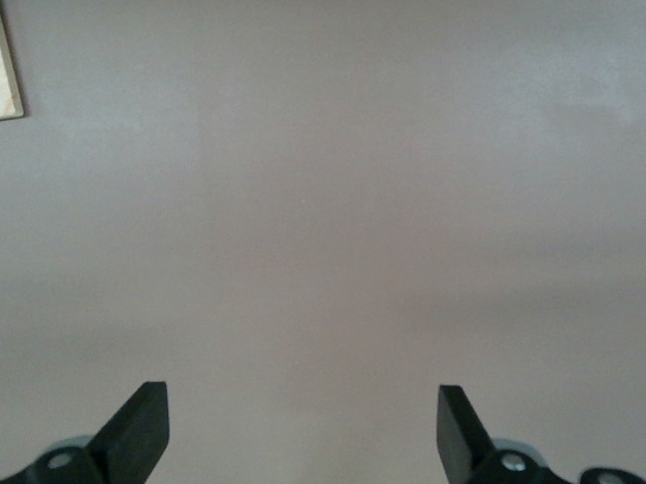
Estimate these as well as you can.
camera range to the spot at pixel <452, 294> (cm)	63.4
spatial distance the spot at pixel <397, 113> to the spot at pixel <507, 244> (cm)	23.4
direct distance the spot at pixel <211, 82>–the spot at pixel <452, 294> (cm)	42.7
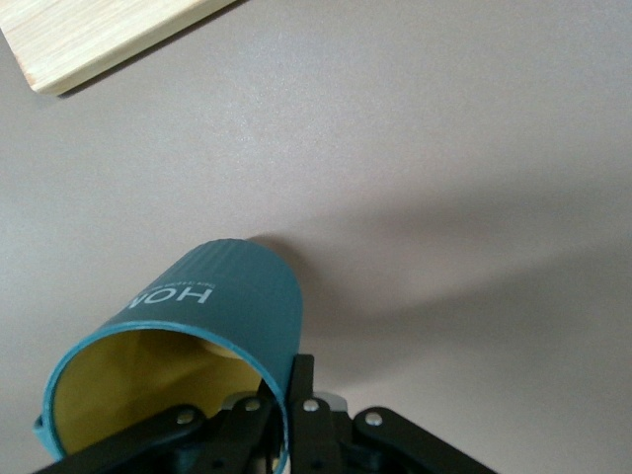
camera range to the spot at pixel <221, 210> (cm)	23.3
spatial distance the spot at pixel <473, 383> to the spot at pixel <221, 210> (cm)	18.5
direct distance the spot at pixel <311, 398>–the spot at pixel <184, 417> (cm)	3.9
